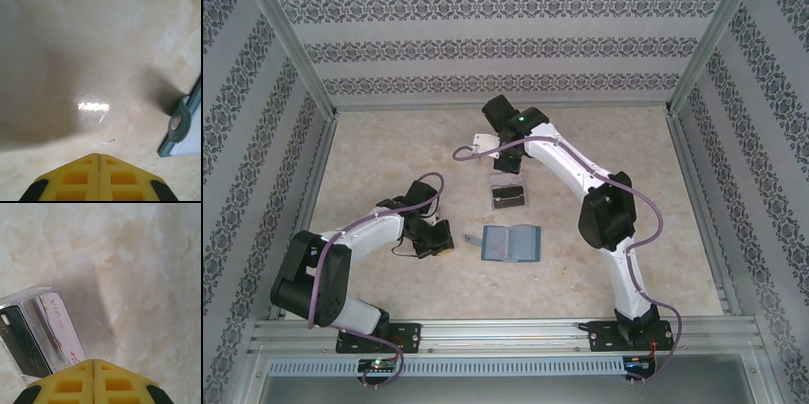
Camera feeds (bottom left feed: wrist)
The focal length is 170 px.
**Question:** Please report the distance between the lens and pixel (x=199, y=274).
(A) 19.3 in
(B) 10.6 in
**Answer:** B

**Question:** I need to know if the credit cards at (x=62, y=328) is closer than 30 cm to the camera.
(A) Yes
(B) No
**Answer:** A

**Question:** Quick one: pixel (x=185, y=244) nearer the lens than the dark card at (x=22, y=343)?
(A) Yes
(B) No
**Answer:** B

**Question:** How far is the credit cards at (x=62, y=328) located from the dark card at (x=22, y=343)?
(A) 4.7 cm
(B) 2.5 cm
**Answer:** A

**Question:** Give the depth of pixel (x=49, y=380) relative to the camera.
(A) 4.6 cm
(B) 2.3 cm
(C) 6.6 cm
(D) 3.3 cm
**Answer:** C

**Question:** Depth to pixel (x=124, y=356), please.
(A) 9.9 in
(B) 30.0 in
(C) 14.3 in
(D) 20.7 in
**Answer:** A

